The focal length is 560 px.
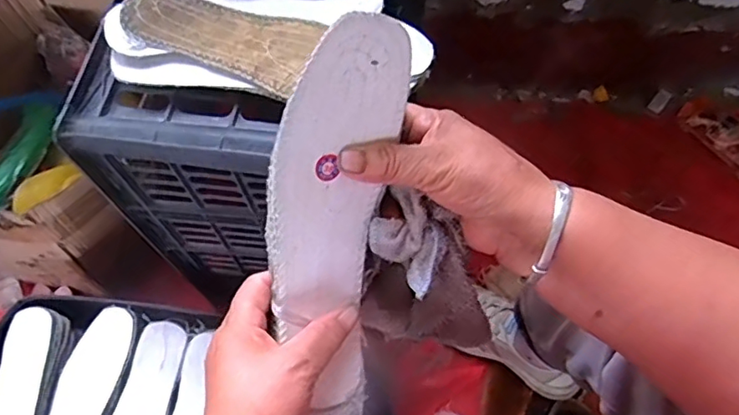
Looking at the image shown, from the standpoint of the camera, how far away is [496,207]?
0.306m

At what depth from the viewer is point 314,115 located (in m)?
0.296

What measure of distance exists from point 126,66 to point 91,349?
0.378m

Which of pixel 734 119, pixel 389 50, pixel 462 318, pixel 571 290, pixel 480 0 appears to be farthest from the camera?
pixel 734 119

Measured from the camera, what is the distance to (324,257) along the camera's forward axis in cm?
32.8

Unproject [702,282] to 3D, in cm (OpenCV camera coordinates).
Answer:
(18.0, 4.1, 30.1)

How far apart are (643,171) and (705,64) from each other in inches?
8.63

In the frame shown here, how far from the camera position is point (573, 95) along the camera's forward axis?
1.027m

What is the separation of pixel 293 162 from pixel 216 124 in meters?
0.174

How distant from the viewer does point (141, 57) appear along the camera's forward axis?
0.444 meters

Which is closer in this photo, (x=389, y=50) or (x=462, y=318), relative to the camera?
(x=389, y=50)

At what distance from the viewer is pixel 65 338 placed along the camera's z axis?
0.684 meters

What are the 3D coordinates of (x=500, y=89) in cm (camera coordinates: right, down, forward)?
(24.3, -21.8, 103.2)

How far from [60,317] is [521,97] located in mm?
823

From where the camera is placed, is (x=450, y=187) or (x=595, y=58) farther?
(x=595, y=58)

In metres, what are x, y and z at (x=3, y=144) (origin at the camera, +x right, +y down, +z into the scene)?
(-0.509, -0.087, 0.780)

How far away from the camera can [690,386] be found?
0.311 m

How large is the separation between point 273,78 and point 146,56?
0.339 ft

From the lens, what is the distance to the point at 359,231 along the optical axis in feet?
1.097

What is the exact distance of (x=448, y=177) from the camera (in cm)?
30.7

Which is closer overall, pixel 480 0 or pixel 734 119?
pixel 480 0

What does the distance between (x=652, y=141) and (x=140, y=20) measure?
2.776ft

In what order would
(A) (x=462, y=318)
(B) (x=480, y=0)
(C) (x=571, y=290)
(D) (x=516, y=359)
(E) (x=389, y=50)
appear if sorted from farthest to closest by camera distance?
1. (B) (x=480, y=0)
2. (D) (x=516, y=359)
3. (A) (x=462, y=318)
4. (C) (x=571, y=290)
5. (E) (x=389, y=50)
